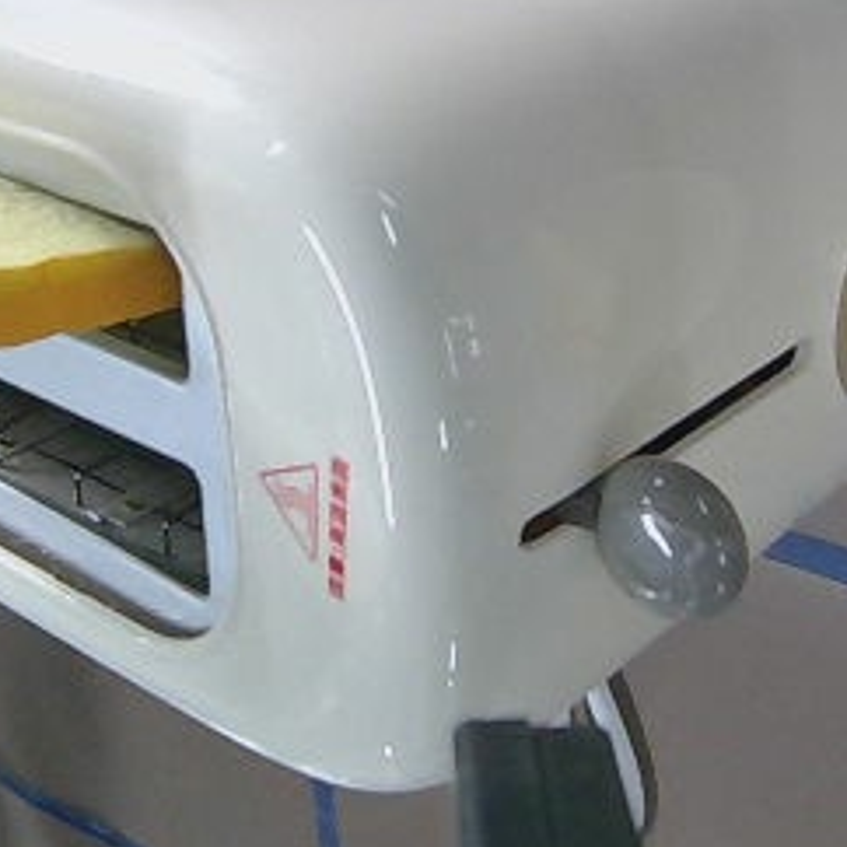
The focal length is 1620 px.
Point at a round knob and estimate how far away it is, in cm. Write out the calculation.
Position in the image: (666, 526)
Edge pixels: (672, 463), (672, 614)
Size in pixels = 614 - 463 = 151 px
Actual size ~ 2.1 cm
Depth = focal length * actual size / size in pixels = 1620 * 2.1 / 151 = 22.5 cm
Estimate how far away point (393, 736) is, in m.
0.243
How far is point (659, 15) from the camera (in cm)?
26.9
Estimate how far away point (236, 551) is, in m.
0.256
